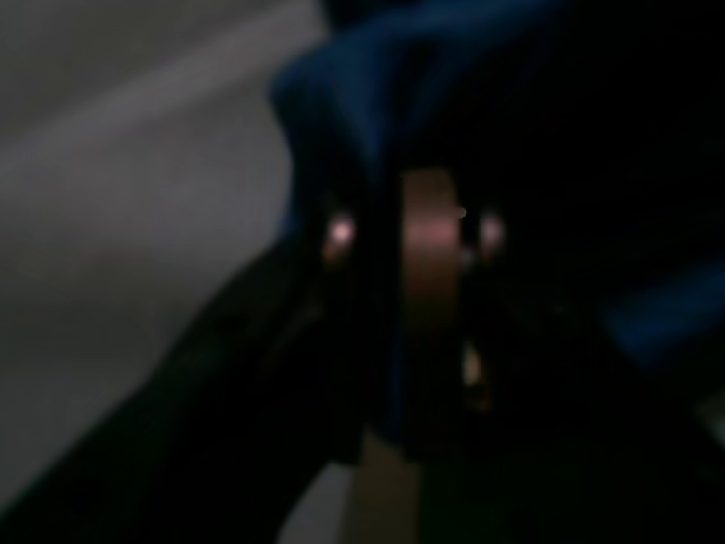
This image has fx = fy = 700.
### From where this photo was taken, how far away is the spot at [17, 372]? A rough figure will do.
16 centimeters.

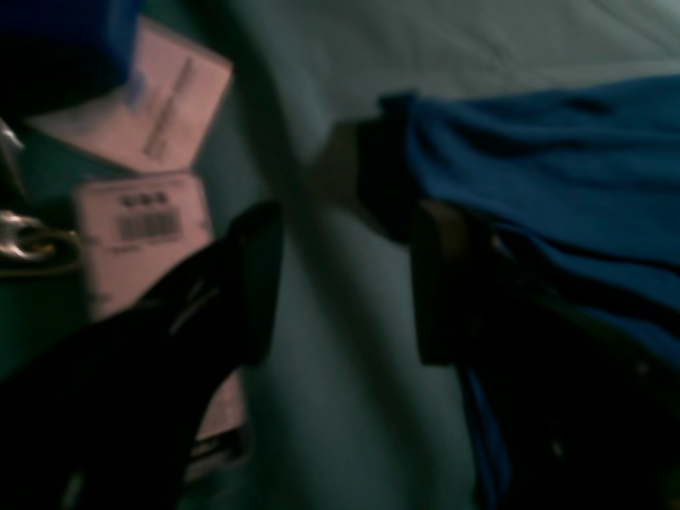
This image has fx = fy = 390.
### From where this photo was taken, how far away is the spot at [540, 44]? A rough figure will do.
28 centimeters.

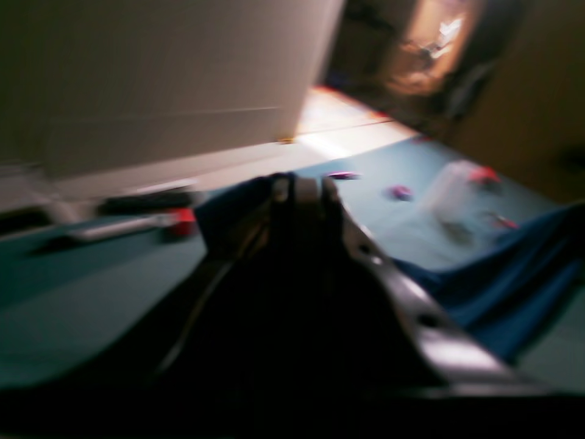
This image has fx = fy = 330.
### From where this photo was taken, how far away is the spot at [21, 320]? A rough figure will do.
35 centimeters.

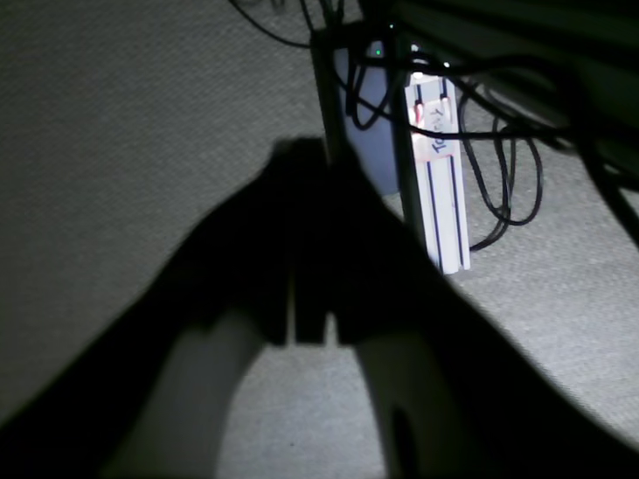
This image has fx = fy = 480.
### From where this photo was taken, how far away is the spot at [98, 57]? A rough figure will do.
61 centimeters.

